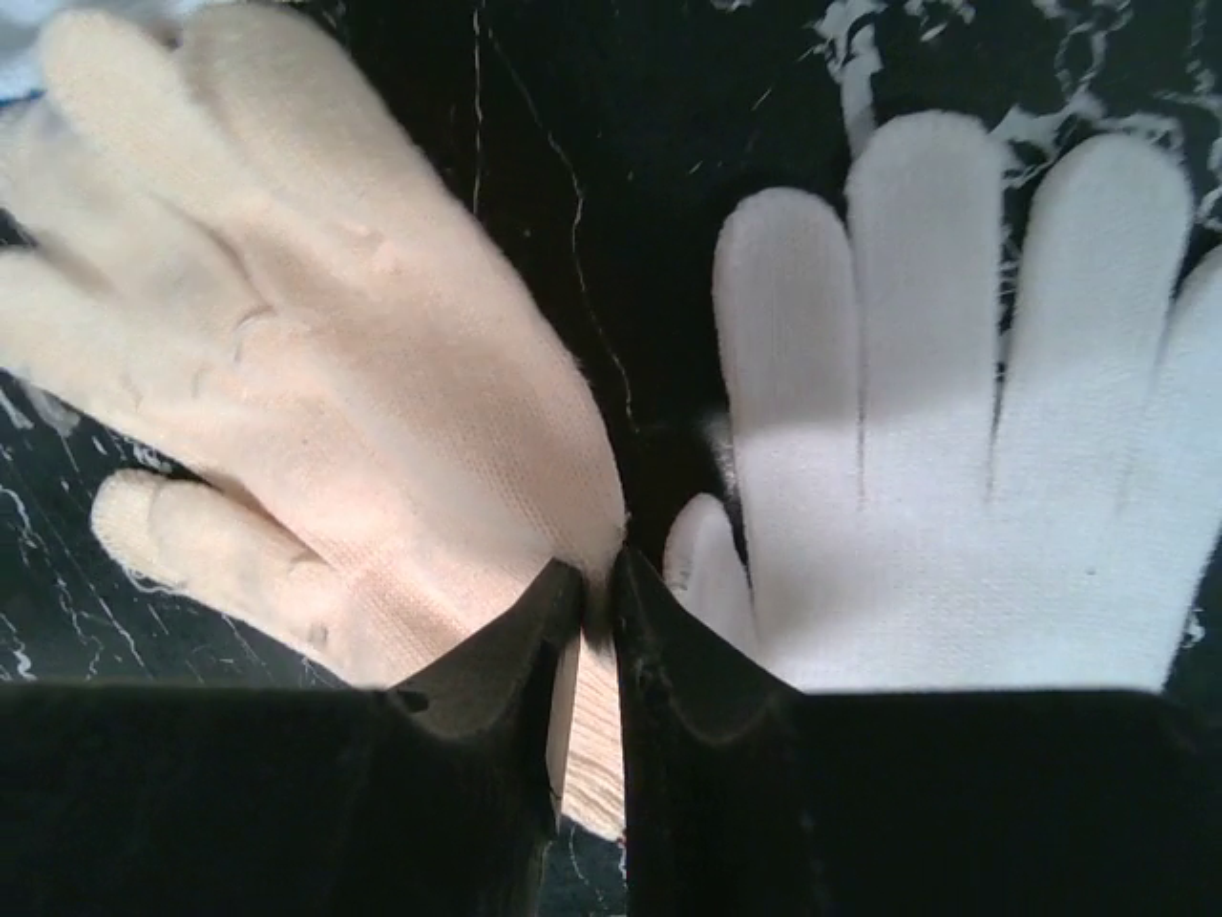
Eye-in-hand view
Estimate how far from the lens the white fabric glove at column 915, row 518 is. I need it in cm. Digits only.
17.2
